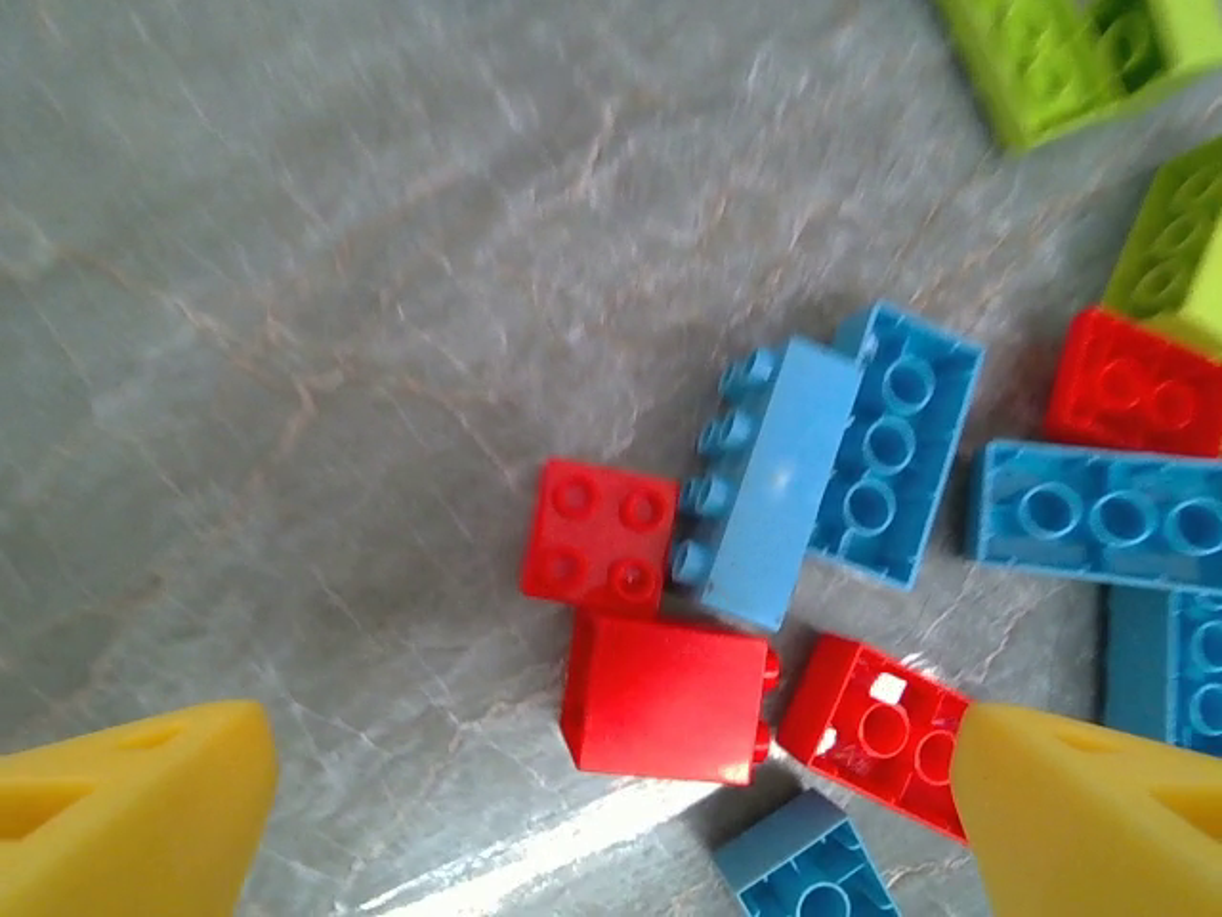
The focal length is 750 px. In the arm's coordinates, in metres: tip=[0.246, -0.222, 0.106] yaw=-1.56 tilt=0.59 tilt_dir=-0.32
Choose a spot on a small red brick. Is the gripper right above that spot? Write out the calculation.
Small red brick: pixel (598, 535)
Going straight down, the gripper lands at: (534, 639)
Gap right in the image ≈ 0.013 m
Gap up in the image ≈ 0.026 m
Image right, in the arm's axes = (cos(yaw), sin(yaw)) = (cos(-1.56), sin(-1.56)) = (0.011, -1.000)
Image up, in the arm's axes = (-sin(yaw), cos(yaw)) = (1.000, 0.011)
Move = gap right * image right + gap up * image up = 0.013 * (0.011, -1.000) + 0.026 * (1.000, 0.011) = (0.026, -0.013) m
New position = tip + move = (0.246, -0.222) + (0.026, -0.013) = (0.272, -0.235) m
Distance to move = sqrt(0.026^2 + (-0.013)^2) = 0.029 m
Lined up (within 0.02 m)? 0.029 >= 0.02, so no
